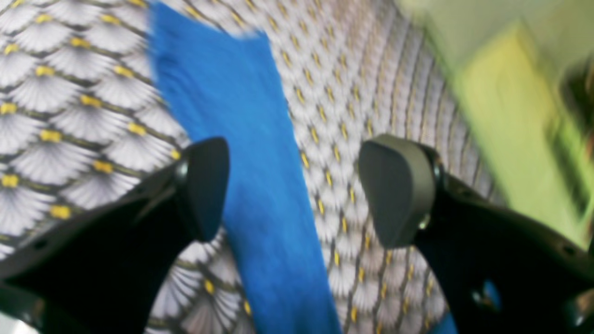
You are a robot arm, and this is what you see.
What's the depth to the surface at [146, 86]?
0.163 m

What's the depth to the surface at [147, 17]?
0.180 m

What's the depth to the surface at [433, 79]?
0.385 m

